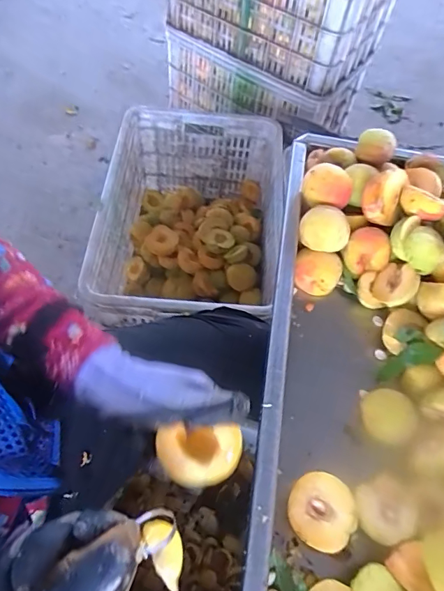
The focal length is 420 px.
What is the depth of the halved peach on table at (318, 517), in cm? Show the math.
Edges: (322, 471), (322, 553)
Physical size ≈ 8.3 cm
Apparent size = 553 − 471 = 82 px
Depth = focal length × physical size / apparent size = 420 × 8.3 / 82 = 42.5 cm
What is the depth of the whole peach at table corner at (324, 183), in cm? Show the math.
Edges: (301, 186), (352, 186)
Physical size ≈ 7.2 cm
Apparent size = 352 − 301 = 51 px
Depth = focal length × physical size / apparent size = 420 × 7.2 / 51 = 59.3 cm
